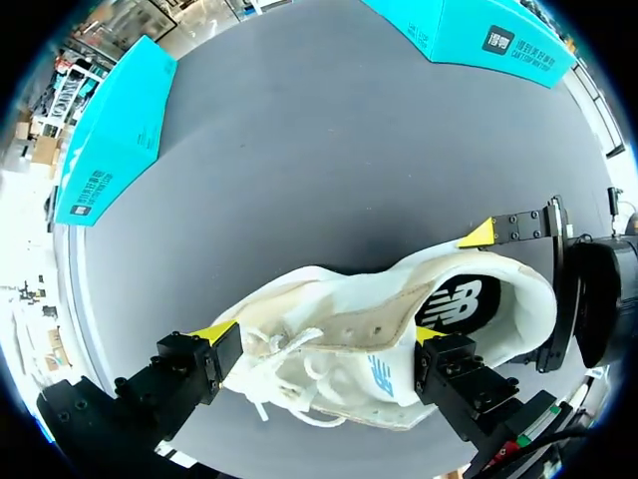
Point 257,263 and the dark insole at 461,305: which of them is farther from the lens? Point 257,263 is further.
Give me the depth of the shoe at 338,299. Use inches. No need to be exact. The camera is 5 in from the shoe at 338,299.
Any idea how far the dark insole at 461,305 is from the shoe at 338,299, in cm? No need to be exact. Roughly 10 cm in a straight line.
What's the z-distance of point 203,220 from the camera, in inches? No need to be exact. It's 9 in away.
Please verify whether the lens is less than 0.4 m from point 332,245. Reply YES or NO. YES
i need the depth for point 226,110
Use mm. Roughly 222 mm from the viewpoint.
